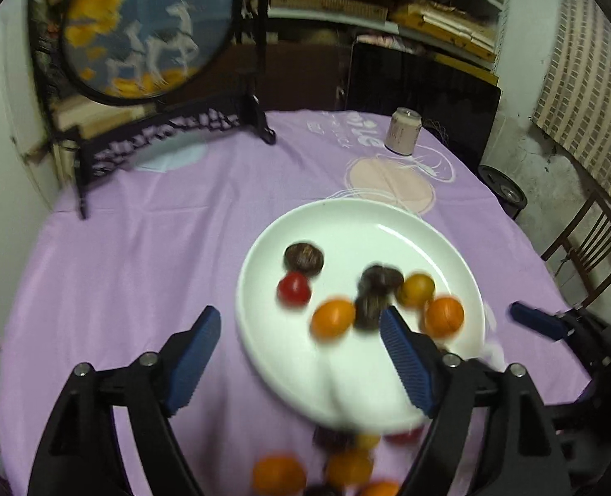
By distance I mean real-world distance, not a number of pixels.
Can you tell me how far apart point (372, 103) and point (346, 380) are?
1167 millimetres

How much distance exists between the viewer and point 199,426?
15.8 cm

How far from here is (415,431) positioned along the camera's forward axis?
169mm

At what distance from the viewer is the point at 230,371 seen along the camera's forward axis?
196mm

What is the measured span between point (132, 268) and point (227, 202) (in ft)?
0.50

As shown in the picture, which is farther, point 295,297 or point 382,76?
point 382,76

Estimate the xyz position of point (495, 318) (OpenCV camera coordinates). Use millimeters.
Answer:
(239, 90, 245)

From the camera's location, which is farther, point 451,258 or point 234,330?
point 451,258

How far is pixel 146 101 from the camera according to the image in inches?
11.96

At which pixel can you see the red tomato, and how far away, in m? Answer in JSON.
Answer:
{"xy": [293, 289], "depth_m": 0.222}

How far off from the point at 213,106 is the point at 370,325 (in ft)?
1.45

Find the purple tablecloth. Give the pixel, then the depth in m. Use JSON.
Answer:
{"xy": [133, 248], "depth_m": 0.260}

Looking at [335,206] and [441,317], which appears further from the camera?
[335,206]

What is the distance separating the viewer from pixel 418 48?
93.7 cm

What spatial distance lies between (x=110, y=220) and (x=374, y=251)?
372 mm

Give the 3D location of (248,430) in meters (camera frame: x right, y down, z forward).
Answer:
(-0.045, 0.149, 0.164)

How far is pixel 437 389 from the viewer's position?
0.06 m

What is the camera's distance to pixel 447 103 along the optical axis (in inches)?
40.36

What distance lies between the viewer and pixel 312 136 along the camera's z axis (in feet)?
1.59
